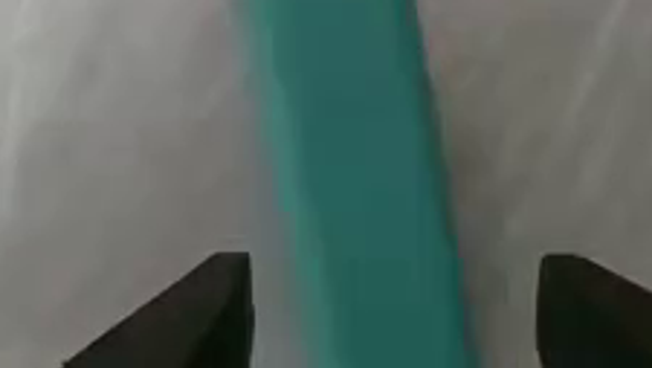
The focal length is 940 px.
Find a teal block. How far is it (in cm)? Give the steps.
Location: (357, 201)
Opposite edges: (288, 230), (450, 201)
Size in pixels = √((450 - 288)² + (230 - 201)²) = 165 px
Real size ≈ 2.4 cm
Depth = focal length · real size / size in pixels = 940 · 2.4 / 165 = 13.7 cm
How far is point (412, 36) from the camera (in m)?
0.13
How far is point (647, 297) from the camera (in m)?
0.09
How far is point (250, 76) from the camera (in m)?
0.14
